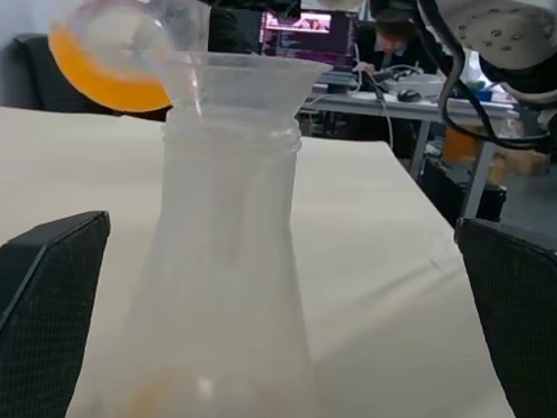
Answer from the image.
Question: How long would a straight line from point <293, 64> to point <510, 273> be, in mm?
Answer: approx 92 millimeters

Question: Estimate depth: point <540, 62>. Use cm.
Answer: 31.9 centimeters.

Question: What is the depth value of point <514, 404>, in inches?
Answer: I'd say 3.3 inches.

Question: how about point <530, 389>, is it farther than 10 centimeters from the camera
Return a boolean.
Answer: False

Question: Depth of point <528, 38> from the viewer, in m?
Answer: Around 0.300 meters.

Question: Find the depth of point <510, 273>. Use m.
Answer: I'd estimate 0.083 meters.

